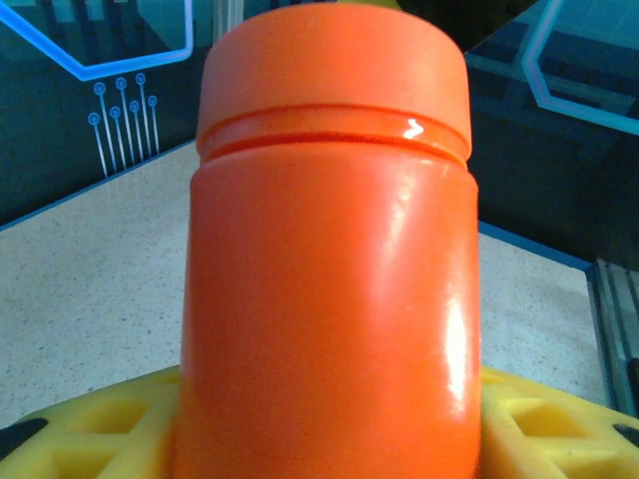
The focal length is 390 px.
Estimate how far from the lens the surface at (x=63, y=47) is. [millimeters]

480 millimeters.

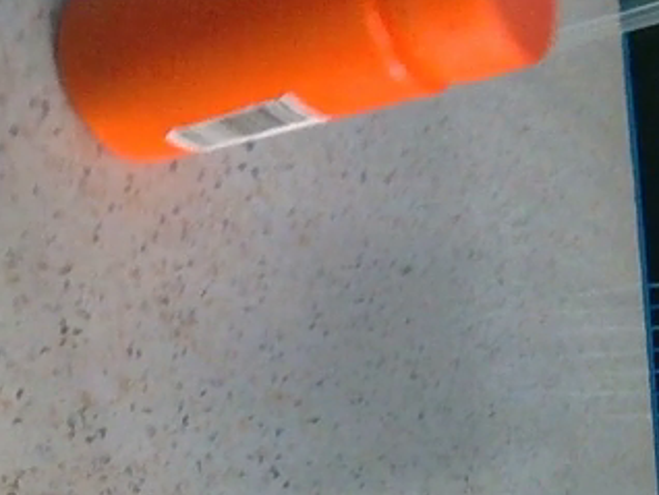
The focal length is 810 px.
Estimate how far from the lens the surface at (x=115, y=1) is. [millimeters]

189 millimeters.

